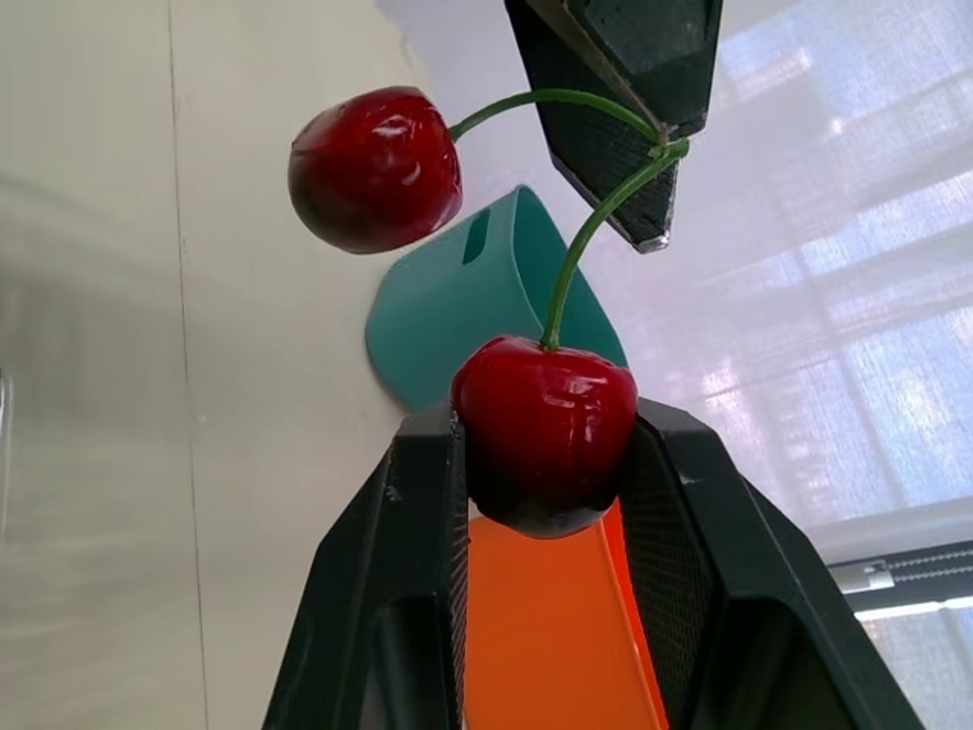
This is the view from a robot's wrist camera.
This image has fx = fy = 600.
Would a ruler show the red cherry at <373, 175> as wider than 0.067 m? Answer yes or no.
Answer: No
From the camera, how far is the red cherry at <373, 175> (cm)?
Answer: 9.6
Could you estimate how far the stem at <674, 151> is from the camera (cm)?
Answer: 8.4
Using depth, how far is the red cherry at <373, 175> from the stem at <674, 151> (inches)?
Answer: 1.8
